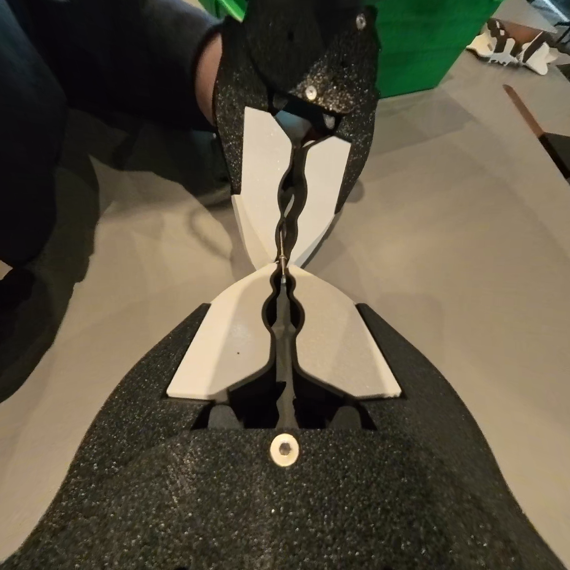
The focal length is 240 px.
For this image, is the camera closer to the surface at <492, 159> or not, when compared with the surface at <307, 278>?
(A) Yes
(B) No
(B)
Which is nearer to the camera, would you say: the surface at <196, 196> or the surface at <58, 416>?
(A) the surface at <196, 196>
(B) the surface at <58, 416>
(B)
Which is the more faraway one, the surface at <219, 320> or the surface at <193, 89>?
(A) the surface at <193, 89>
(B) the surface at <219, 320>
(A)
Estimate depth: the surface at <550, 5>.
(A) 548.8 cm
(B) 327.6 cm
(B)
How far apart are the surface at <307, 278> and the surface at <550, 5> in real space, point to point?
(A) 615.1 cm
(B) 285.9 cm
(A)
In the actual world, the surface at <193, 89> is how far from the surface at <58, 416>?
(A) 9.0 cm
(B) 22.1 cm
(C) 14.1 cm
(B)
